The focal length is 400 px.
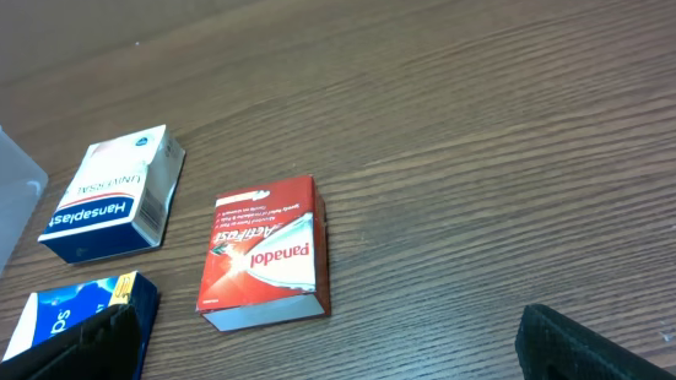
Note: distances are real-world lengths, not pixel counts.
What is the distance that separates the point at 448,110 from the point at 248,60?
0.245 m

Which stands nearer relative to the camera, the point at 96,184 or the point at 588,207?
the point at 588,207

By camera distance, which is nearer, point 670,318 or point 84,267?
point 670,318

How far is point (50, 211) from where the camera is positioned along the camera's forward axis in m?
0.354

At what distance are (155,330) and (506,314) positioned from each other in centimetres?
21.0

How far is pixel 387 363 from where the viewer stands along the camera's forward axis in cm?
20.9

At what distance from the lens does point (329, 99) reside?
14.38 inches

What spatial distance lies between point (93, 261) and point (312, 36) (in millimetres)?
319

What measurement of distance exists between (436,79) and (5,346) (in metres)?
0.387

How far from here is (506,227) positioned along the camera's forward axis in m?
0.244

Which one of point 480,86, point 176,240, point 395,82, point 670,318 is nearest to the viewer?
point 670,318

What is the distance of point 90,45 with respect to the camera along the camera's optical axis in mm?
570

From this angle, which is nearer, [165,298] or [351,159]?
[165,298]

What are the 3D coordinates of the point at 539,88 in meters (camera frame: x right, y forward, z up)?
(0.157, 0.314, 0.079)

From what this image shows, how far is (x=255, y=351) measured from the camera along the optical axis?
22.9 centimetres

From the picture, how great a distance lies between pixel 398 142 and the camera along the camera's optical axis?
310 mm

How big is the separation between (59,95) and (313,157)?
16.20 inches

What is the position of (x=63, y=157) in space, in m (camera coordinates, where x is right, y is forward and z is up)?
(-0.291, 0.407, 0.034)

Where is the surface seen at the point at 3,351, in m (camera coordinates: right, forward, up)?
(-0.231, 0.266, -0.112)

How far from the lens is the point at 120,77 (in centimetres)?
50.0

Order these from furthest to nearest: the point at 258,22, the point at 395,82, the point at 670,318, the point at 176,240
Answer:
the point at 258,22 → the point at 395,82 → the point at 176,240 → the point at 670,318

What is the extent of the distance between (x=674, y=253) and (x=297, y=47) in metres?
0.373

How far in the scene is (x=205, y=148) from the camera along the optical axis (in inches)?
14.21
